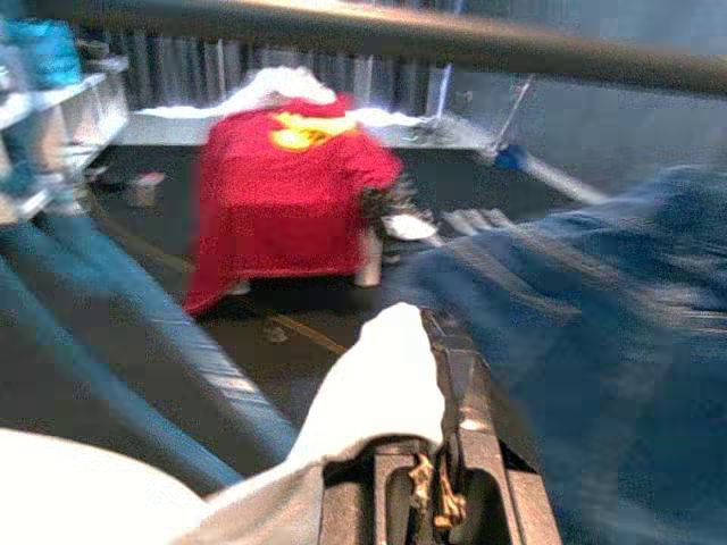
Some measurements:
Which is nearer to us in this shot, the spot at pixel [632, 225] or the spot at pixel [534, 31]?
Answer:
spot at pixel [534, 31]
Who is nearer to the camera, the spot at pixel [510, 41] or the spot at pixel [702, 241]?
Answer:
spot at pixel [510, 41]
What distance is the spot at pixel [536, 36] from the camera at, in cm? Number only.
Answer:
20.7
